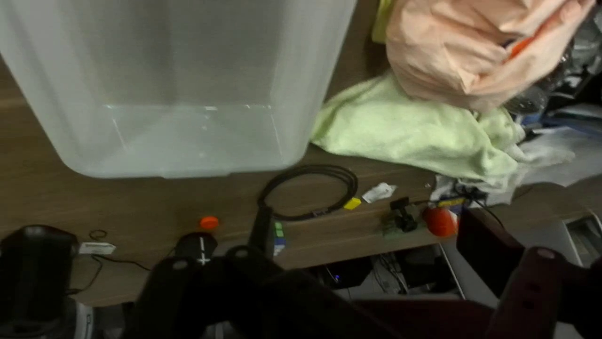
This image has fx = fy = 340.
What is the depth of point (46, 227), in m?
0.624
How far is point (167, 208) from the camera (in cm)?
66.4
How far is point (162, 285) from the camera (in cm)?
9.8
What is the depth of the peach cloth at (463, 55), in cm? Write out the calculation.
True span ≈ 20.2 cm
Edge pixels: (387, 55), (561, 55)
Span in pixels = 561 - 387 = 174 px
Distance from the camera = focal length · true span / span in pixels = 340 · 20.2 / 174 = 39.5 cm
